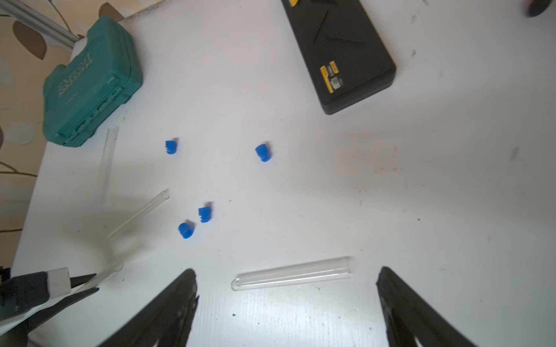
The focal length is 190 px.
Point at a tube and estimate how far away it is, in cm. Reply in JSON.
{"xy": [329, 269], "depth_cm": 22.5}
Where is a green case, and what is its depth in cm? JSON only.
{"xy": [85, 89], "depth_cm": 39.8}
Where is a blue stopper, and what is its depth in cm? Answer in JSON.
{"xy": [261, 149], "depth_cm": 27.5}
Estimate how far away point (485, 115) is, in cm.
20.4
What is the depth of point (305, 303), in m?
0.226
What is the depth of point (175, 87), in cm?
38.8
